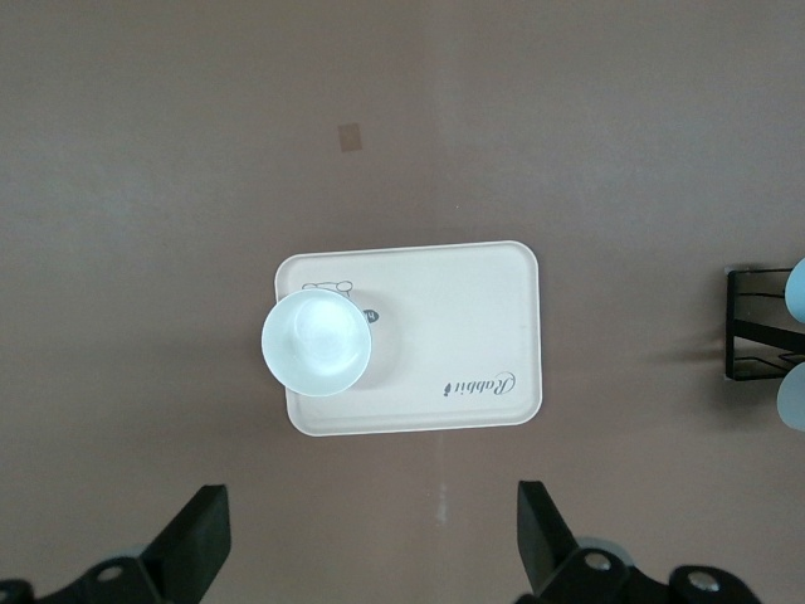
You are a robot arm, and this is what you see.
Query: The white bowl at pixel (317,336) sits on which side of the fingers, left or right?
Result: Left.
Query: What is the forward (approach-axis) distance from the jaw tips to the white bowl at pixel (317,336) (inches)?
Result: 15.9 in.
